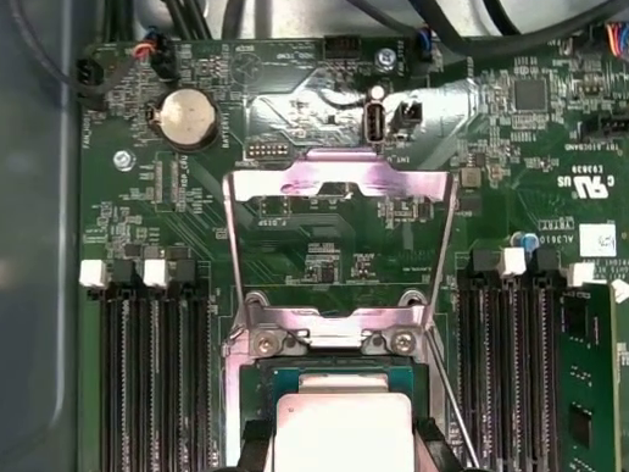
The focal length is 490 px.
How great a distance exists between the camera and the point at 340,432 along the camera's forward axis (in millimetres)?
148

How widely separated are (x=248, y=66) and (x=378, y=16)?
57 millimetres

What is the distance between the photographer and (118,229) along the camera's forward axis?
0.567 ft

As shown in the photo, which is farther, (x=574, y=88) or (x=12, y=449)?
(x=574, y=88)

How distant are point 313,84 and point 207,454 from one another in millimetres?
136

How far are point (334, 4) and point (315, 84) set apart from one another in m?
0.04

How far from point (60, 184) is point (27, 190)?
18 millimetres

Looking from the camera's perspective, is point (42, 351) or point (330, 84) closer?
point (42, 351)

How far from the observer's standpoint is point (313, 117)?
0.17 metres

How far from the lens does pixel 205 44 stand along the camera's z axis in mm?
176

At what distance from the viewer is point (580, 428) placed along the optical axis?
0.15m

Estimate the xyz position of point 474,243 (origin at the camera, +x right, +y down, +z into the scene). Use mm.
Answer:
(57, 3, 171)

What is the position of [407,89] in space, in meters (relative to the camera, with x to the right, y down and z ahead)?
(0.034, -0.053, 0.175)

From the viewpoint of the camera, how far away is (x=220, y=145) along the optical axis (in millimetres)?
174

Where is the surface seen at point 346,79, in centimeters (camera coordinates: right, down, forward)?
(1.2, -5.6, 17.5)

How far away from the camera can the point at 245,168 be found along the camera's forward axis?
0.17m

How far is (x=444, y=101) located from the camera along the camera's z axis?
6.86 inches

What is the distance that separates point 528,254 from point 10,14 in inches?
6.88

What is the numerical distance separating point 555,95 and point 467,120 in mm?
33

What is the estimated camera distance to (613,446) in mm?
135

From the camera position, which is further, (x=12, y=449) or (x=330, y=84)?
(x=330, y=84)
